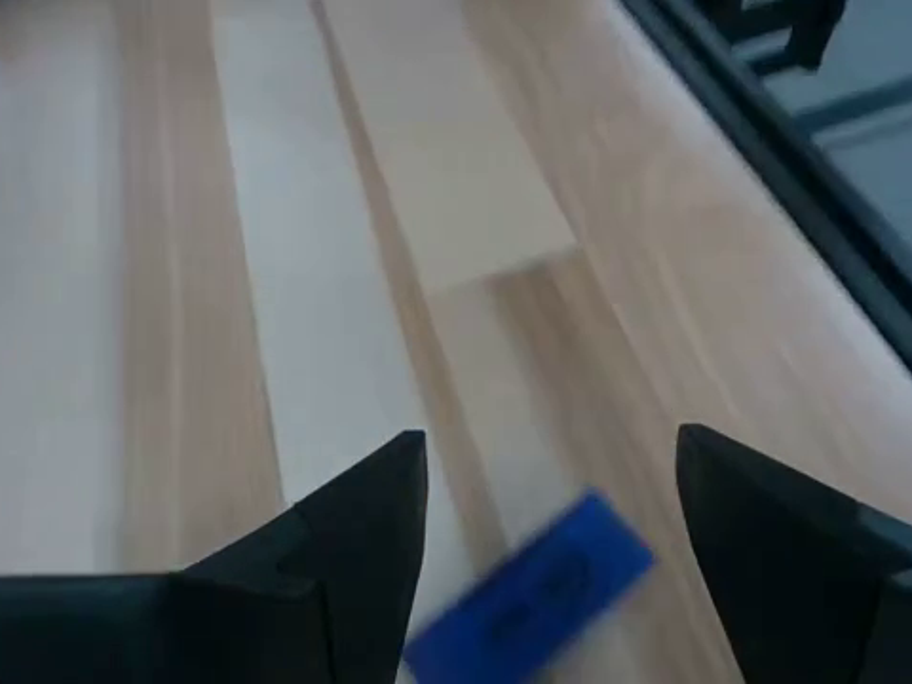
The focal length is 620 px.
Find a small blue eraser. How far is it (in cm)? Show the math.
Pixel: (532, 605)
Endpoints: (495, 571), (560, 647)
Apparent size = sqrt((560 - 495)^2 + (647 - 571)^2) = 100 px
True size: about 1.9 cm
Depth = focal length * true size / apparent size = 620 * 1.9 / 100 = 11.8 cm
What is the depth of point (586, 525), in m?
0.125
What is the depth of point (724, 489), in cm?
8.8
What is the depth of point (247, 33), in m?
0.231
